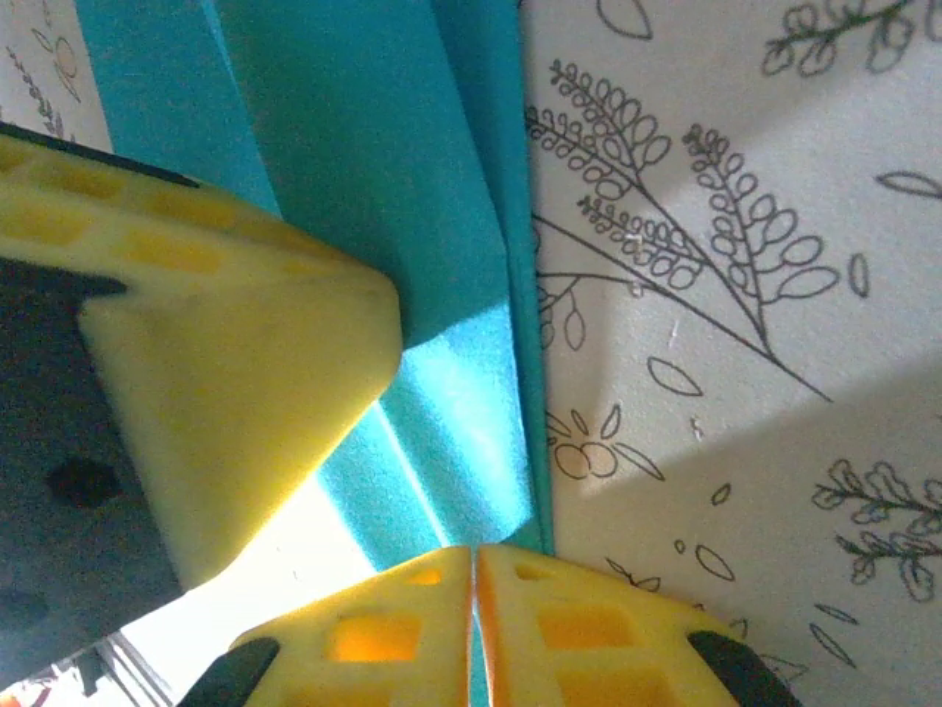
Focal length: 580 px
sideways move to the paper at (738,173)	2.3 cm right
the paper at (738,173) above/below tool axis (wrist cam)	6.4 cm up
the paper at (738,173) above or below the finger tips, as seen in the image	above
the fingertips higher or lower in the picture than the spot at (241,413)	lower
